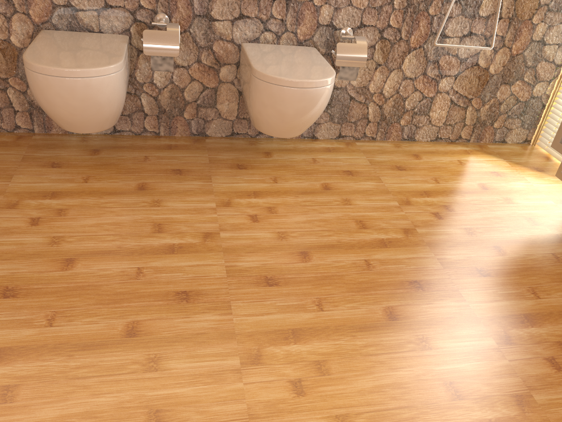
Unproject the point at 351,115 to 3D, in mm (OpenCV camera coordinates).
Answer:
(382, -518, 2728)

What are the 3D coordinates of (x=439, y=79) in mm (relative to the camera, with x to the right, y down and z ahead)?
(853, -705, 2711)

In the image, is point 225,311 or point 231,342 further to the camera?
point 225,311

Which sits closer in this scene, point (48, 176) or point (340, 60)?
point (48, 176)

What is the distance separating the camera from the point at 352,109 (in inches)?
107

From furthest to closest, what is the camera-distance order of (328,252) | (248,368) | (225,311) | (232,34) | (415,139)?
(415,139) → (232,34) → (328,252) → (225,311) → (248,368)

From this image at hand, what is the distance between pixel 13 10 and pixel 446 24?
2.02 m

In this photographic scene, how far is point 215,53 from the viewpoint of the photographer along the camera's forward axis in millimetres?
2409

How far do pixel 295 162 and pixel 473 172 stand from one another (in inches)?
37.7

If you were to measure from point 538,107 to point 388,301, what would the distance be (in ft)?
6.17

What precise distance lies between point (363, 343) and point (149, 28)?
65.8 inches

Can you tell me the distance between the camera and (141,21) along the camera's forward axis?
89.3 inches

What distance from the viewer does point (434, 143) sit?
293 cm

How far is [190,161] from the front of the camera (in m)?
2.42

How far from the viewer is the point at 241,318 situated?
1.60 metres

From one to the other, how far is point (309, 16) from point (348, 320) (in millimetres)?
1489

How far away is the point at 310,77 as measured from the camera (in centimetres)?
207

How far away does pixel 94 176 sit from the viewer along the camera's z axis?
7.26 ft

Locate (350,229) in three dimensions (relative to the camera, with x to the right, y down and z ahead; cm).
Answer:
(29, 8, 209)

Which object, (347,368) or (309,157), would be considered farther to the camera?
(309,157)

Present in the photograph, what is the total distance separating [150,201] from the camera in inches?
82.4

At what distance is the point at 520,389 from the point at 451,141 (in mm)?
1763

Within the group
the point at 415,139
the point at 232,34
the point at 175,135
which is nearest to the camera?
the point at 232,34
